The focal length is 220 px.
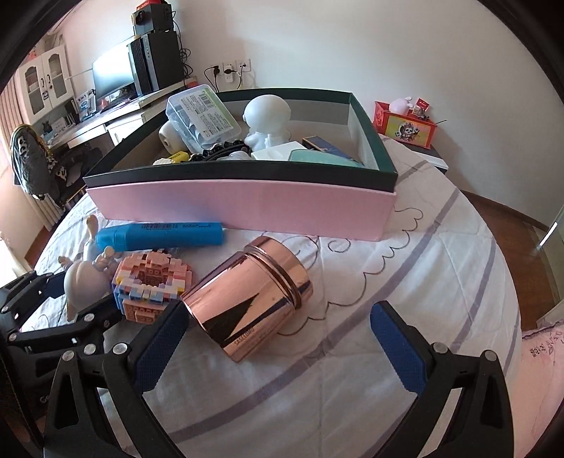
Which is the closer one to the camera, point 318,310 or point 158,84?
point 318,310

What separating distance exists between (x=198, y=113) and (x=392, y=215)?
8.81 inches

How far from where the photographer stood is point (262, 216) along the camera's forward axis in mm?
149

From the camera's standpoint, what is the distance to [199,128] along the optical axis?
202mm

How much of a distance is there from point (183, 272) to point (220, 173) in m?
0.067

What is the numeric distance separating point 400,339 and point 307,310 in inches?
2.28

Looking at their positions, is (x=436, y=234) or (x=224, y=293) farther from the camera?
(x=436, y=234)

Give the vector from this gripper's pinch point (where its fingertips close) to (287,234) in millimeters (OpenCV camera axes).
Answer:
(6, -41, 28)

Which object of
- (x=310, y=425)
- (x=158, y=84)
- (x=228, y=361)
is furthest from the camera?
(x=158, y=84)

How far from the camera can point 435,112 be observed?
2.878 feet

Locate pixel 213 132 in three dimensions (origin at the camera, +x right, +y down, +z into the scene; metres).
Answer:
(-0.070, -0.119, 0.209)

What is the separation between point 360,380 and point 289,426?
1.70 inches

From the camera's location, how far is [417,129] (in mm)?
846

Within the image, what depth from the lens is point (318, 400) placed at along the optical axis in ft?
0.285

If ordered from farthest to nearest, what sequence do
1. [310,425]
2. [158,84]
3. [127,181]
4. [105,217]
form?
[158,84] > [105,217] > [127,181] > [310,425]

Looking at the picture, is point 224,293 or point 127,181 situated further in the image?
point 127,181

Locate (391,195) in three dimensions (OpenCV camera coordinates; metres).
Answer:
(0.069, -0.028, 0.117)

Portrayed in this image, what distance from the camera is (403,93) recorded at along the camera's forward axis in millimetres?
865

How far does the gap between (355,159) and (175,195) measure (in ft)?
0.603

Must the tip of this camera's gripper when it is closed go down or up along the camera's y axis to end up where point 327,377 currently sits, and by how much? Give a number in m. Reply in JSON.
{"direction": "down", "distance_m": 0.033}

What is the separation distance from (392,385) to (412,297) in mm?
58

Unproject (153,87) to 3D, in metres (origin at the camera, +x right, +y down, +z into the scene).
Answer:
(-0.655, -0.809, 0.789)

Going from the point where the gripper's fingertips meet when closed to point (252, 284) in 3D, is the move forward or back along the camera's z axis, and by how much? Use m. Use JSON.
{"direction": "back", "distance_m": 0.033}

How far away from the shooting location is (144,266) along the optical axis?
0.120 metres

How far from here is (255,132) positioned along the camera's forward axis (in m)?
0.211

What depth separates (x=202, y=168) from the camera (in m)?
0.127

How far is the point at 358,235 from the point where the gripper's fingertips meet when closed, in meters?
0.071
